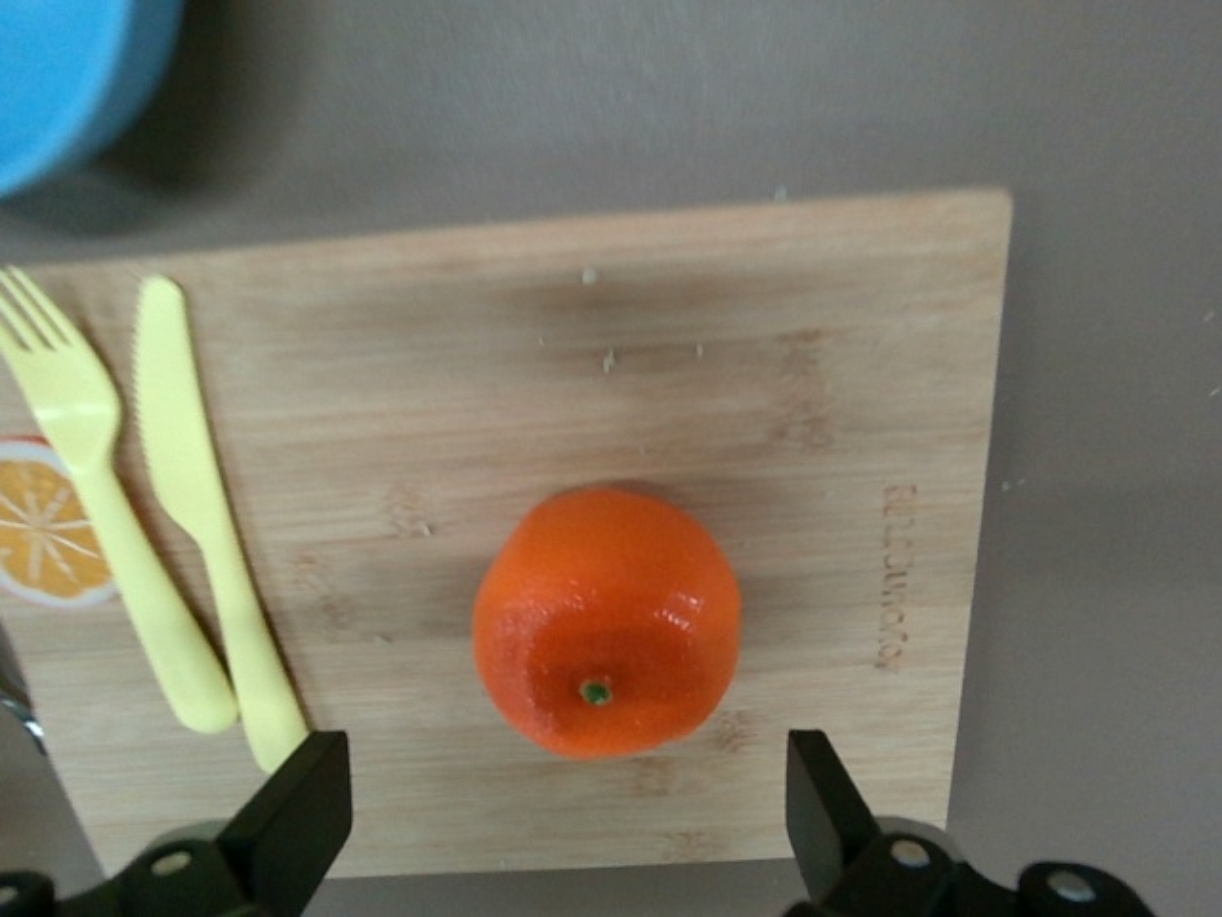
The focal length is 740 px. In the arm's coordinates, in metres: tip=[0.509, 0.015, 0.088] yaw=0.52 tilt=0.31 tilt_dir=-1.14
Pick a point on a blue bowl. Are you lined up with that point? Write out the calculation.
Blue bowl: at (69, 115)
Spot straight below the gripper: (577, 683)
Offset right in the image: about -0.100 m
Offset up in the image: about 0.131 m
Image right, in the arm's axes = (cos(yaw), sin(yaw)) = (cos(0.52), sin(0.52)) = (0.868, 0.497)
Image up, in the arm's axes = (-sin(yaw), cos(yaw)) = (-0.497, 0.868)
Move = offset right * image right + offset up * image up = -0.100 * (0.868, 0.497) + 0.131 * (-0.497, 0.868) = (-0.152, 0.064) m
Target = tip + move = (0.509, 0.015) + (-0.152, 0.064) = (0.357, 0.079) m
Distance to move = sqrt((-0.152)^2 + 0.064^2) = 0.165 m
Lined up (within 0.02 m)? 0.165 >= 0.02, so no
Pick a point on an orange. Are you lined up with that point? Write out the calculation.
Orange: at (608, 600)
Spot straight below the gripper: (577, 683)
Offset right in the image: about 0.007 m
Offset up in the image: about 0.021 m
Image right, in the arm's axes = (cos(yaw), sin(yaw)) = (cos(0.52), sin(0.52)) = (0.868, 0.497)
Image up, in the arm's axes = (-sin(yaw), cos(yaw)) = (-0.497, 0.868)
Move = offset right * image right + offset up * image up = 0.007 * (0.868, 0.497) + 0.021 * (-0.497, 0.868) = (-0.004, 0.022) m
Target = tip + move = (0.509, 0.015) + (-0.004, 0.022) = (0.505, 0.037) m
Distance to move = sqrt((-0.004)^2 + 0.022^2) = 0.022 m
Lined up (within 0.02 m)? 0.022 >= 0.02, so no
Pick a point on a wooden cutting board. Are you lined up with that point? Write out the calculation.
Wooden cutting board: at (778, 363)
Spot straight below the gripper: (577, 683)
Offset right in the image: about 0.056 m
Offset up in the image: about 0.065 m
Image right, in the arm's axes = (cos(yaw), sin(yaw)) = (cos(0.52), sin(0.52)) = (0.868, 0.497)
Image up, in the arm's axes = (-sin(yaw), cos(yaw)) = (-0.497, 0.868)
Move = offset right * image right + offset up * image up = 0.056 * (0.868, 0.497) + 0.065 * (-0.497, 0.868) = (0.016, 0.084) m
Target = tip + move = (0.509, 0.015) + (0.016, 0.084) = (0.525, 0.099) m
Distance to move = sqrt(0.016^2 + 0.084^2) = 0.086 m
Lined up (within 0.02 m)? 0.086 >= 0.02, so no
